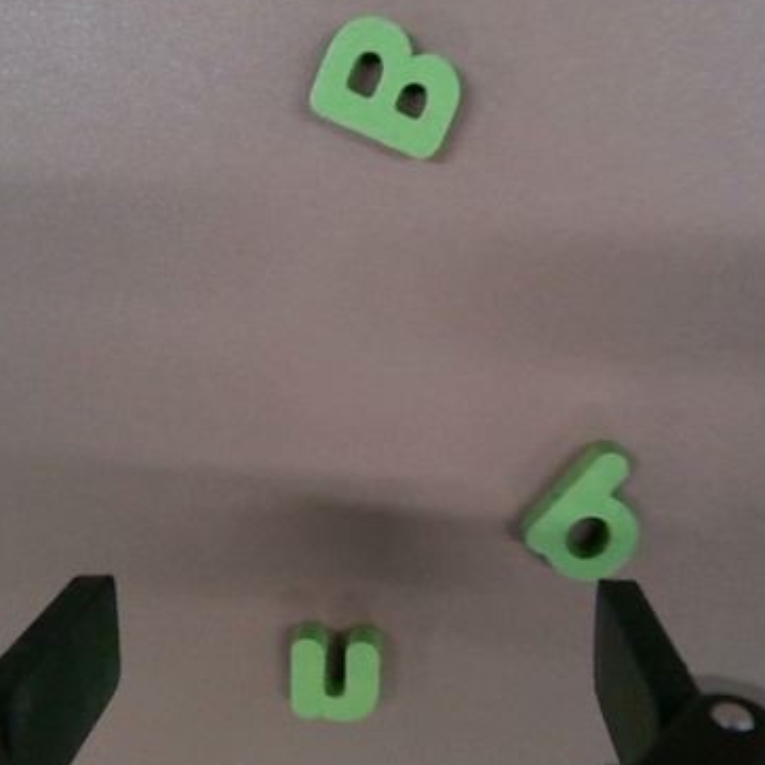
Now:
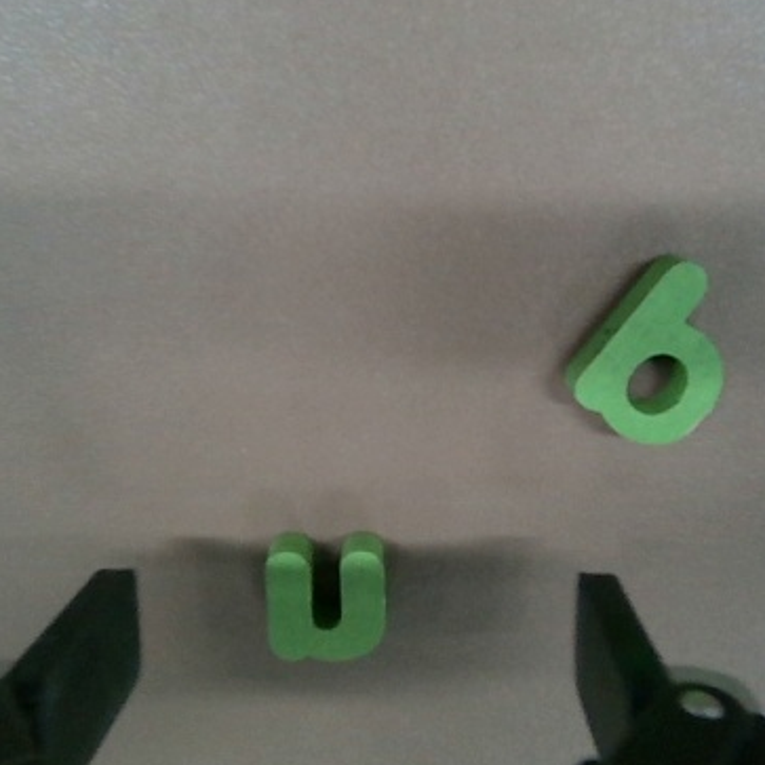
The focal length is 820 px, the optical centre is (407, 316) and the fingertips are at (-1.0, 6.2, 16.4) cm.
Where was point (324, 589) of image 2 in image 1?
[334, 666]
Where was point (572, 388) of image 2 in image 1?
[525, 536]
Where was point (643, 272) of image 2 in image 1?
[582, 454]
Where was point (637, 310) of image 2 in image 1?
[575, 484]
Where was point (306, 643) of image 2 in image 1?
[318, 706]
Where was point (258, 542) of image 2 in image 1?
[286, 626]
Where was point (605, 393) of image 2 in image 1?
[549, 541]
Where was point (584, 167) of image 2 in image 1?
[543, 372]
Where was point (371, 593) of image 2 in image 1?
[369, 671]
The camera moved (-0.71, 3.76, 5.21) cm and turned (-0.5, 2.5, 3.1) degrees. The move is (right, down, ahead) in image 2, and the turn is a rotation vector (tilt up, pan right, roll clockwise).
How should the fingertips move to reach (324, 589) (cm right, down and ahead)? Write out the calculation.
Same point in image 1: (334, 666)
Lens distortion: small
Corrected for the turn = (334, 666) rotated by (0.5, -2.5, -3.1) degrees = (317, 663)
Disparity in y = 663 − 589 = 74 px
Pixels from centre = 663 − 316 = 347 px
Depth = (focal length × move down − pixels from centre × move ahead) / disparity = (820 × 3.76 − 347 × 5.21) / 74 = (3083.2 − 1807.87) / 74 = 1275.33 / 74 = 17.2 cm
Right of the camera = (x − centre x) × depth / focal length = (324 − 407) × 17.2 / 820 = -1.7 cm
Down from the camera = (y − centre y) × depth / focal length = (589 − 316) × 17.2 / 820 = 5.7 cm
Offset = (right, down, depth) − fingertips = (-1.7, 5.7, 17.2) − (-1.0, 6.2, 16.4) = (-0.7, -0.5, 0.8) cm
Would the fingertips close on that exact spot? maybe
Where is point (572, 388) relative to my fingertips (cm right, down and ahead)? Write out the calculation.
Same point in image 1: (525, 536)
Lens distortion: small
Corrected for the turn = (525, 536) rotated by (0.5, -2.5, -3.1) degrees = (500, 521)
Disparity in y = 521 − 388 = 133 px
Pixels from centre = 521 − 316 = 205 px
Depth = (focal length × move down − pixels from centre × move ahead) / disparity = (820 × 3.76 − 205 × 5.21) / 133 = (3083.2 − 1068.05) / 133 = 2015.15 / 133 = 15.2 cm
Right of the camera = (x − centre x) × depth / focal length = (572 − 407) × 15.2 / 820 = 3.1 cm
Down from the camera = (y − centre y) × depth / focal length = (388 − 316) × 15.2 / 820 = 1.3 cm
Offset = (right, down, depth) − fingertips = (3.1, 1.3, 15.2) − (-1.0, 6.2, 16.4) = (4.1, -4.9, -1.2) cm
Would the fingertips close on that exact spot? no
